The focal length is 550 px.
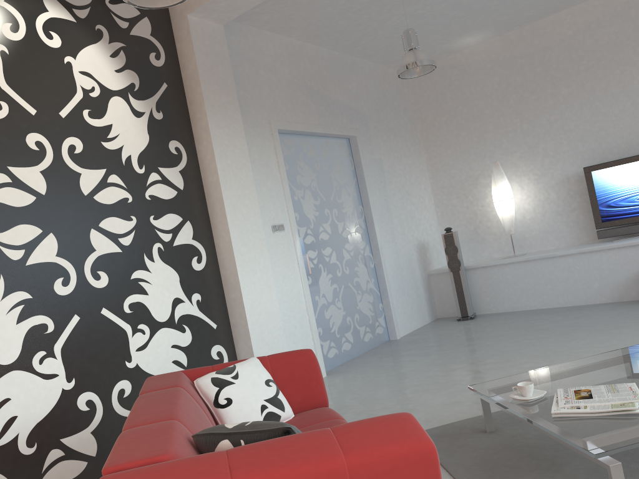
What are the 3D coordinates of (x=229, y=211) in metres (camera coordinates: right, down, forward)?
(-0.73, -0.23, 4.49)

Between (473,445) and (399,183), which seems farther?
(399,183)

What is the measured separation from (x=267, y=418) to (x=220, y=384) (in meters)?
0.29

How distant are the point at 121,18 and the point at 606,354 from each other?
408 centimetres

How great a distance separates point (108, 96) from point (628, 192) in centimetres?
558

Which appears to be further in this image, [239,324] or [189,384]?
[239,324]

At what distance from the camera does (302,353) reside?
3.10m

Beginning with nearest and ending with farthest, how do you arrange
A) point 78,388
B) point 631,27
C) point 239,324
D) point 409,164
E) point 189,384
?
point 189,384, point 78,388, point 239,324, point 631,27, point 409,164

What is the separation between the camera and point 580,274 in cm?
638

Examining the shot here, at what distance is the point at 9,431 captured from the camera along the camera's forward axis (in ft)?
10.3

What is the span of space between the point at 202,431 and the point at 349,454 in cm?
57

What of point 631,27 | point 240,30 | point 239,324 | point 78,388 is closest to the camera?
point 78,388

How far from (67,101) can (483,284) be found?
528cm

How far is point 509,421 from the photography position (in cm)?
324

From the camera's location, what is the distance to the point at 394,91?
25.0ft

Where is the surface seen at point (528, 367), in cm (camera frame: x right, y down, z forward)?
(163, 100, 433)

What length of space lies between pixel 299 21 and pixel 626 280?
4.49 metres

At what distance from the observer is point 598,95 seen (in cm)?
662

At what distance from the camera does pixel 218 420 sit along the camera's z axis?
2.67 meters

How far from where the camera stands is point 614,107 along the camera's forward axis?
21.4 ft

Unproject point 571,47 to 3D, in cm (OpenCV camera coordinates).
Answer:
(306, -234, 674)

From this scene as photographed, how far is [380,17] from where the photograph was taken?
585 centimetres

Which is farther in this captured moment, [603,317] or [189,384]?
[603,317]
